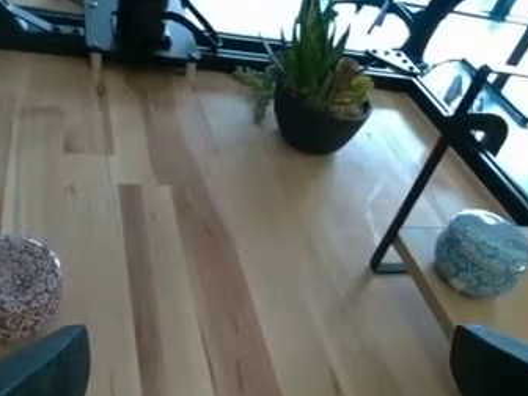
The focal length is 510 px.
Does aligning the hand with the pink patterned round holder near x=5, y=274 involve moving right?
A: No
B: Yes
A
How deep is the pink patterned round holder relative to the fingertips, in the gripper's pointing direction?
A: 178 mm
B: 106 mm
A
